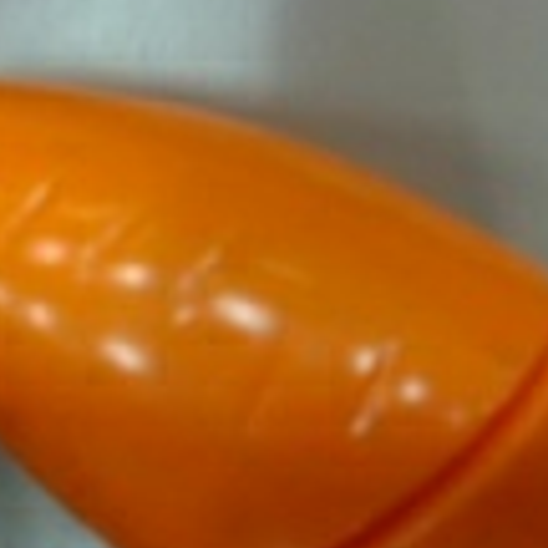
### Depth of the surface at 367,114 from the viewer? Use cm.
6.8 centimeters.

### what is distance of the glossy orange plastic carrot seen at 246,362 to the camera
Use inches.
1.7 inches.

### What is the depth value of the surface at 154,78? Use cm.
6.8 centimeters.

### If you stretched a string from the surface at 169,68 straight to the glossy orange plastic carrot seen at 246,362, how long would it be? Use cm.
3.5 centimeters.

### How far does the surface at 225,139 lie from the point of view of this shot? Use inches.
2.0 inches.

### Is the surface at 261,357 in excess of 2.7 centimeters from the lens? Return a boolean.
True

